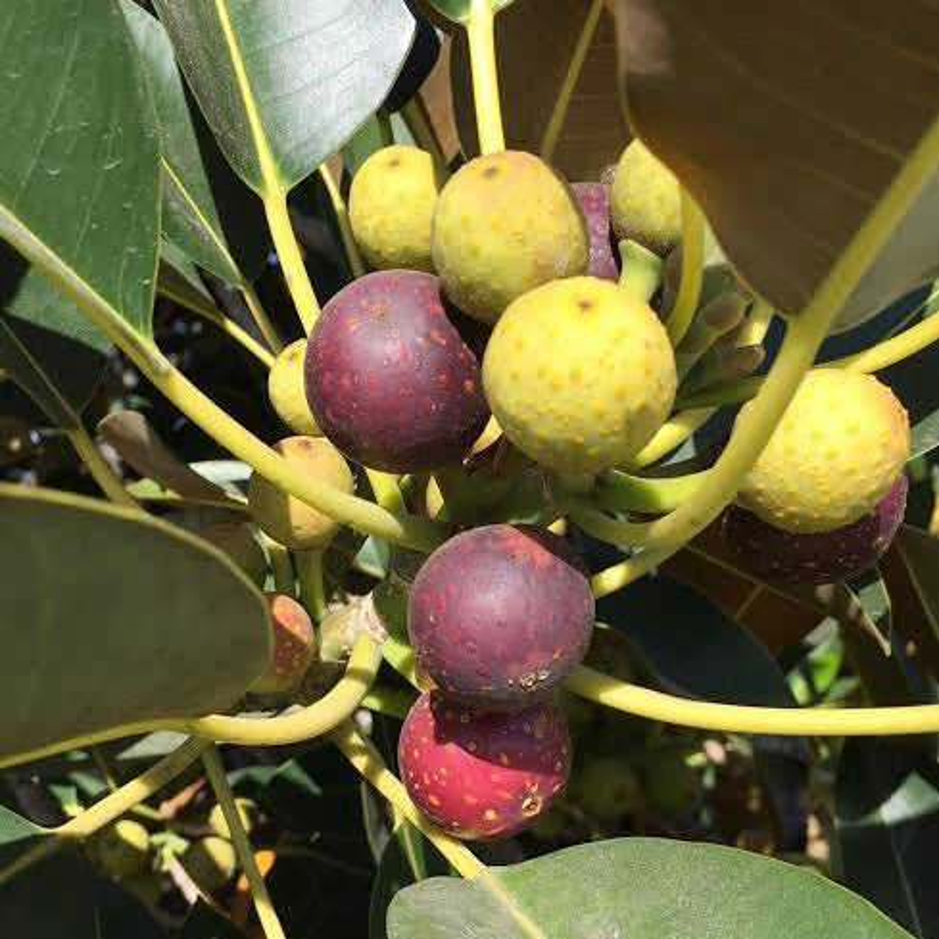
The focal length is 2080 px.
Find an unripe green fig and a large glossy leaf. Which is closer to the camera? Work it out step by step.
Unripe green fig: pixel (578, 373), depth ≈ 21.3 cm
Large glossy leaf: pixel (642, 899), depth ≈ 25.3 cm
Comparison: 21.3 < 25.3
Closer: unripe green fig
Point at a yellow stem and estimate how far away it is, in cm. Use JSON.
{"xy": [288, 475], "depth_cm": 23.8}
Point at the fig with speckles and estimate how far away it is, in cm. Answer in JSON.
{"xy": [394, 375], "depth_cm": 23.5}
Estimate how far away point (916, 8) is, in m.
0.19
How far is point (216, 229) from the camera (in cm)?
32.0
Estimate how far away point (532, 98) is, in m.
0.31
